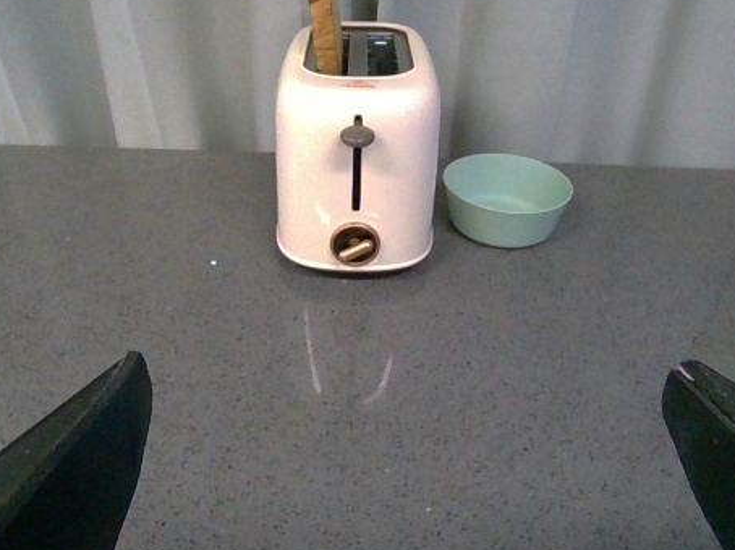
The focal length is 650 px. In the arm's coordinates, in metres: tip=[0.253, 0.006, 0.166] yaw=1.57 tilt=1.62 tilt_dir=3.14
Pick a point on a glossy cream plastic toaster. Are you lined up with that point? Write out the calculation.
Glossy cream plastic toaster: at (356, 156)
Going straight down, the gripper lands: below the picture
Error right in the picture ≈ 0.005 m
Error up in the picture ≈ 0.366 m
Picture right, in the arm's axes = (cos(yaw), sin(yaw)) = (cos(1.57), sin(1.57)) = (0.001, 1.000)
Picture up, in the arm's axes = (-sin(yaw), cos(yaw)) = (-1.000, 0.001)
Move = error right * picture right + error up * picture up = 0.005 * (0.001, 1.000) + 0.366 * (-1.000, 0.001) = (-0.366, 0.005) m
New position = tip + move = (0.253, 0.006) + (-0.366, 0.005) = (-0.113, 0.011) m
Distance to move = sqrt((-0.366)^2 + 0.005^2) = 0.366 m
Lined up (within 0.02 m)? 0.366 >= 0.02, so no
